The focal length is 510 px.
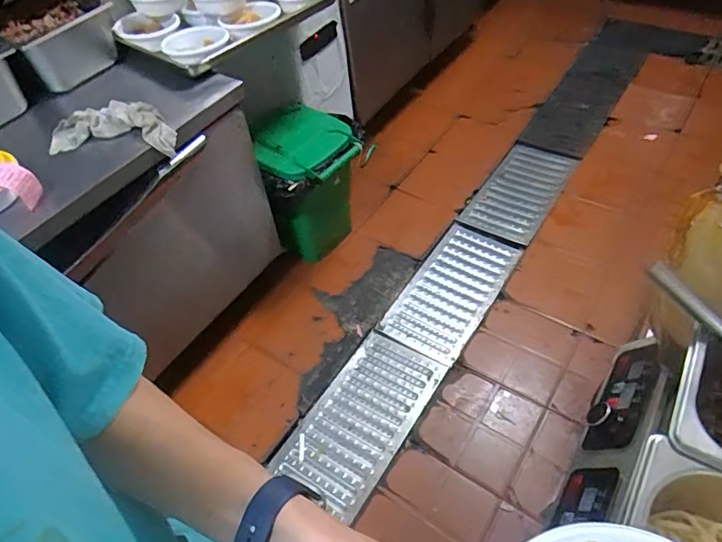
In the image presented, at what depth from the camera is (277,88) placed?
6.178ft

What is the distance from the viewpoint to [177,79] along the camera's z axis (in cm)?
137.1

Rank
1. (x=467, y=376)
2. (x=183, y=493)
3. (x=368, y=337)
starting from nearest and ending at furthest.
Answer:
(x=183, y=493) < (x=467, y=376) < (x=368, y=337)

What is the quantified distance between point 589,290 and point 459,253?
0.507m

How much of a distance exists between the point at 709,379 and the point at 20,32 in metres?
1.615

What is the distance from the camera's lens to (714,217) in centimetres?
48.8

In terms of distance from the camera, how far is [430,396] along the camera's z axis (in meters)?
1.606

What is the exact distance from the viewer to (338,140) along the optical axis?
1.712m

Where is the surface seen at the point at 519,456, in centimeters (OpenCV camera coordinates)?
(45.0, 52.9, 144.6)

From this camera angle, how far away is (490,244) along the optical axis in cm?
210.1

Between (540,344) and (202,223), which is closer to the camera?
(540,344)

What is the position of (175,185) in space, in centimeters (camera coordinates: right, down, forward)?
(-68.7, -31.5, 188.6)

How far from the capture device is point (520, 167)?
2.425m

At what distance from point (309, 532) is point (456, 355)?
147.1cm

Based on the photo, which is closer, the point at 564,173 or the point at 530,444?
the point at 530,444

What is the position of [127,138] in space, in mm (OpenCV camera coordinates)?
(-543, -308, 1183)

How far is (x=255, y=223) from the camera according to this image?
182.0 centimetres

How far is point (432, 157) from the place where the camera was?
2.621 meters

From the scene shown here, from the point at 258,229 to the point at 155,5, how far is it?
29.72 inches

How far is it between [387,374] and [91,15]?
4.447 ft

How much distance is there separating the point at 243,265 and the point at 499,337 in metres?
0.972

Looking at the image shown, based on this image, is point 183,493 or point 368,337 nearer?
point 183,493

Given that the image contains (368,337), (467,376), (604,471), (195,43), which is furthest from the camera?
(368,337)
